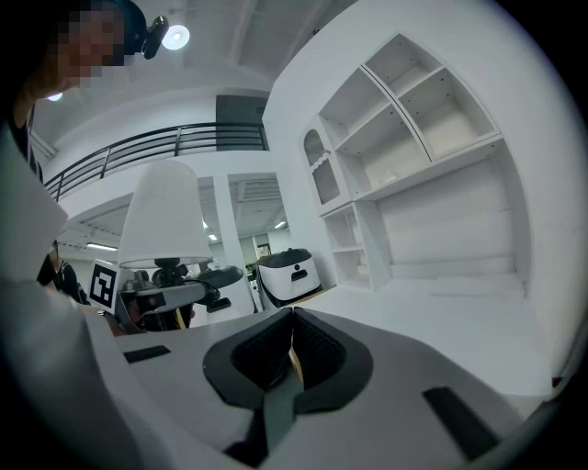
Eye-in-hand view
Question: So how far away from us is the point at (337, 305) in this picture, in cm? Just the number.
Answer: 66

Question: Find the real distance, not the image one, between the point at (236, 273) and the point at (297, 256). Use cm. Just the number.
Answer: 55

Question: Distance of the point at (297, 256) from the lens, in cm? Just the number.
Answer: 126

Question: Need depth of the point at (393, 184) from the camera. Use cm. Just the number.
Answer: 50

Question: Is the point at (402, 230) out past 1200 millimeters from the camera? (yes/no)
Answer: No

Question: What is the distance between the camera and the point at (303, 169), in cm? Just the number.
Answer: 145

